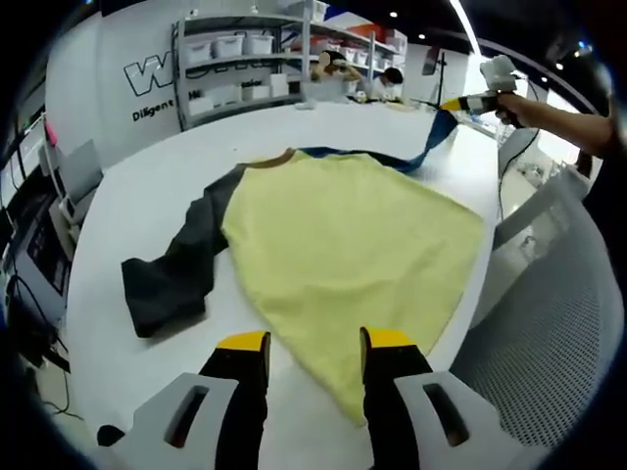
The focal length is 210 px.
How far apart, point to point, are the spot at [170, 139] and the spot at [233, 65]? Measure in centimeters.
about 215.9 centimeters
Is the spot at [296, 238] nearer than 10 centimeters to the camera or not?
nope
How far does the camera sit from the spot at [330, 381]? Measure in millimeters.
about 133 millimeters
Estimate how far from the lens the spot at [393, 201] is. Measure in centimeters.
about 31.7 centimeters
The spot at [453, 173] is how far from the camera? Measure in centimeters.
about 43.5 centimeters
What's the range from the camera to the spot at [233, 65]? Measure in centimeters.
about 186.6 centimeters
